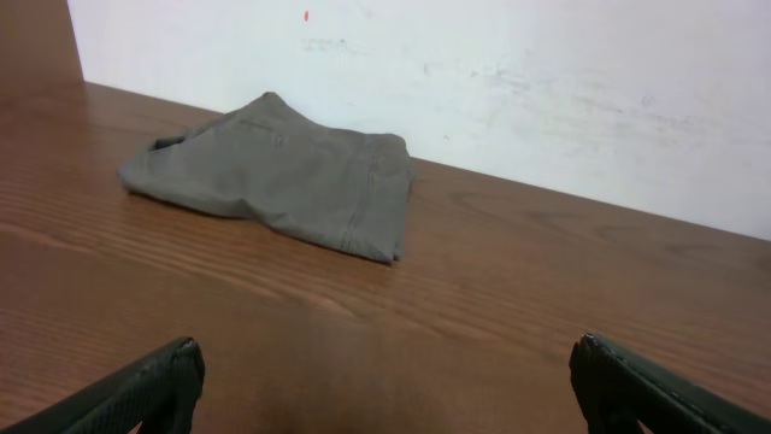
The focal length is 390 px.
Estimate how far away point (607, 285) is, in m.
0.426
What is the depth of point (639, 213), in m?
0.597
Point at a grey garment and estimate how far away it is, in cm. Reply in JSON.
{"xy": [269, 168], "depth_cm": 41.0}
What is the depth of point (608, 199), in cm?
59.9
